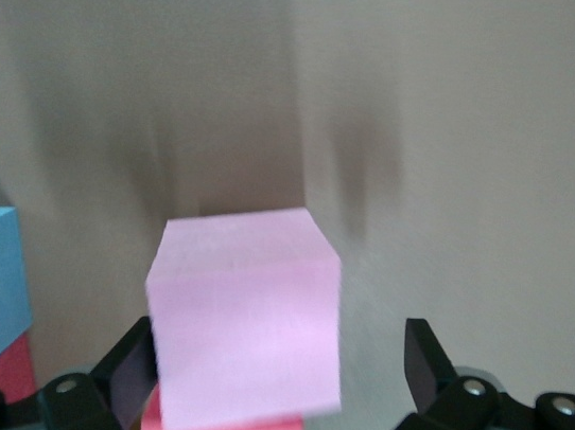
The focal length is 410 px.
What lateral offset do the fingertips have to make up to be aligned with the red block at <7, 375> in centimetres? left 12.8 cm
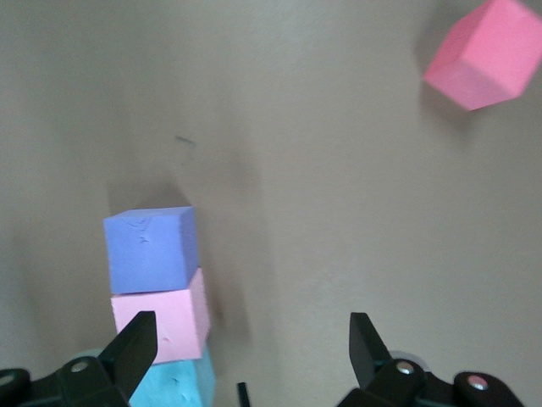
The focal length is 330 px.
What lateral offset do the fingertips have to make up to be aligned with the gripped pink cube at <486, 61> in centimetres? right 17.9 cm
